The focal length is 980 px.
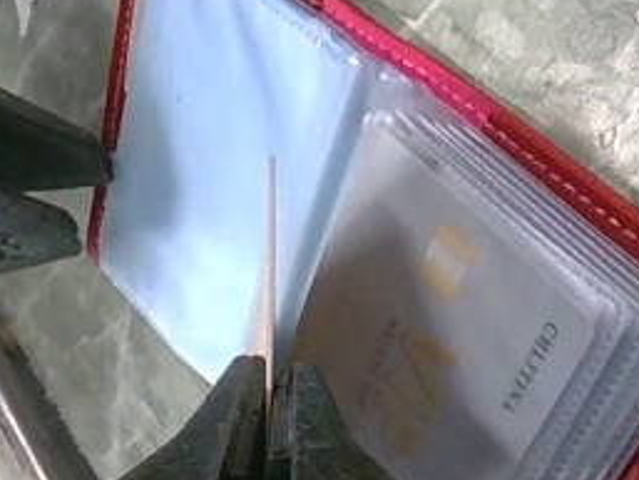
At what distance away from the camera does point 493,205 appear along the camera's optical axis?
0.145m

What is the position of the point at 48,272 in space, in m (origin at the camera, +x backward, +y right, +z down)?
(-0.310, -0.086, 0.010)

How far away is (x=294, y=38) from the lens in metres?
0.182

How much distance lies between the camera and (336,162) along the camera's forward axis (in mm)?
180

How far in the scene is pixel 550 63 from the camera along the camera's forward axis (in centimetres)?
15.1

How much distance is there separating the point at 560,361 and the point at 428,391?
2.9cm

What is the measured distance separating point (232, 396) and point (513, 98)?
0.068 meters

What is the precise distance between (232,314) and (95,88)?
0.281 ft

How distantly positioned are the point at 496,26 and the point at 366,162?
0.031m

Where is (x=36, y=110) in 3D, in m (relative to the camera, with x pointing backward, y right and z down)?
(-0.239, -0.069, -0.032)

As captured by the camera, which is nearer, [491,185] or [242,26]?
[491,185]

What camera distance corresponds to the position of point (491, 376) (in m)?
0.150

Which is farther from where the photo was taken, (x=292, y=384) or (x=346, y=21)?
(x=346, y=21)

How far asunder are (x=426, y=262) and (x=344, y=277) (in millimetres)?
22

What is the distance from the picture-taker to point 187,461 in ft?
0.335

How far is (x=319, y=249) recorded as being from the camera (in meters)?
0.184

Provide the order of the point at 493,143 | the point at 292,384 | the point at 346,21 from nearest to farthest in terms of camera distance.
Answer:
the point at 292,384, the point at 493,143, the point at 346,21

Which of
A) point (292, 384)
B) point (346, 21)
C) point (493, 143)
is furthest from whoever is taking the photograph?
point (346, 21)

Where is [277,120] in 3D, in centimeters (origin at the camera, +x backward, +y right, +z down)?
(-19.0, -0.8, -2.3)

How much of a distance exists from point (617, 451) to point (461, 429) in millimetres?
26

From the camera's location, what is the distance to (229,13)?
195 millimetres

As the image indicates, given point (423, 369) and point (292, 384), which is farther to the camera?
point (423, 369)

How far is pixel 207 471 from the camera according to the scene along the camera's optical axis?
0.098m
